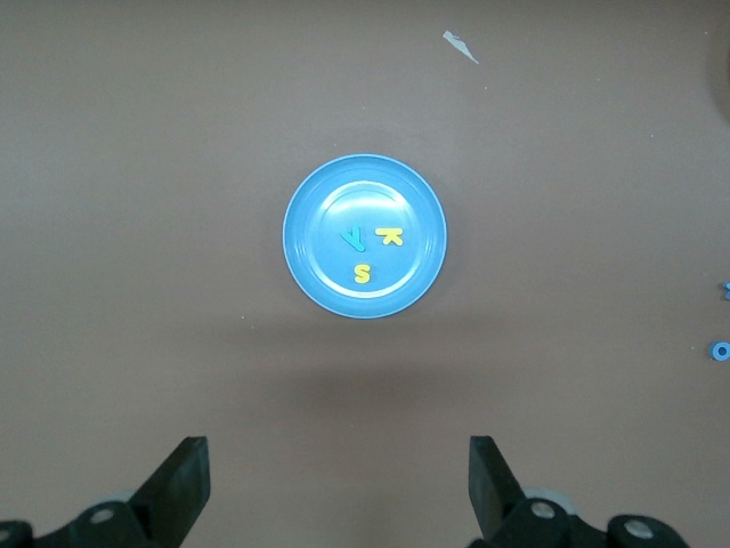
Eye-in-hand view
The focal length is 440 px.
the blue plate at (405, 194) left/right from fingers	0.055 m right.
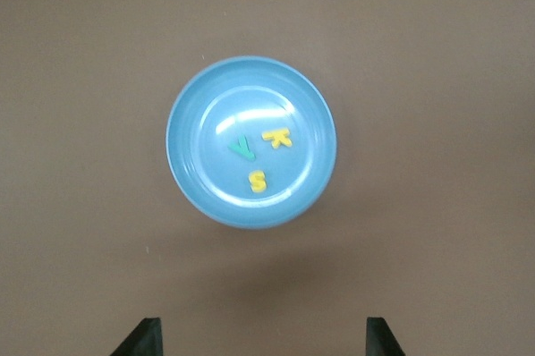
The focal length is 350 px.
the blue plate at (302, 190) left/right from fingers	0.029 m right.
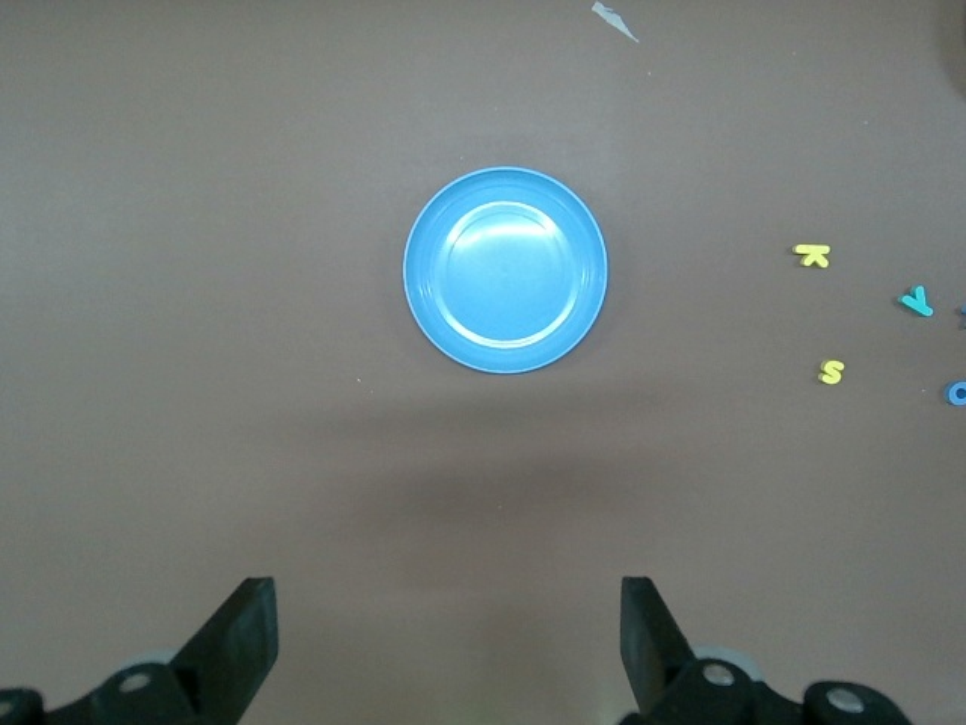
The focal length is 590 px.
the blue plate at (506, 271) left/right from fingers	0.028 m right.
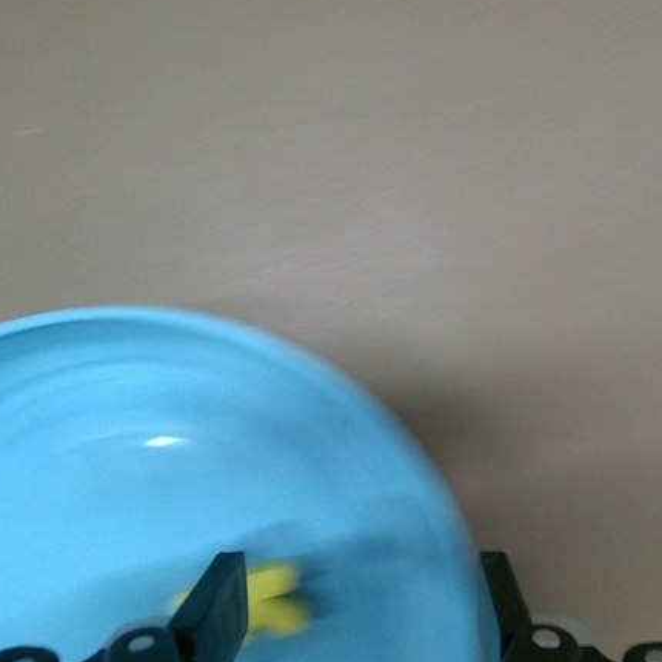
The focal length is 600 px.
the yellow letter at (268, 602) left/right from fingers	0.029 m left.
